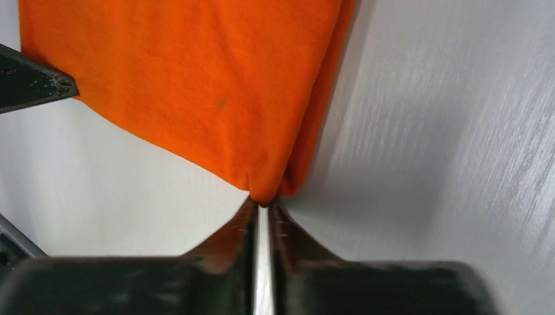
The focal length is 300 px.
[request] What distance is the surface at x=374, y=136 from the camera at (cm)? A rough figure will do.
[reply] Its depth is about 12 centimeters.
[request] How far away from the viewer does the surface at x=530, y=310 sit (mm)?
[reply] Depth: 102 millimeters.
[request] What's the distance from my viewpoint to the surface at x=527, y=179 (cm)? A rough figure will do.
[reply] The depth is 9 centimeters.
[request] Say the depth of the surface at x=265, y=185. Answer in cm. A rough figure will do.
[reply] Approximately 13 centimeters.
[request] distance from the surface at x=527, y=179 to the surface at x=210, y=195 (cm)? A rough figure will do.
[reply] It comes to 14 centimeters.
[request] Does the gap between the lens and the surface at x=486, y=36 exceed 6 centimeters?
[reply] yes
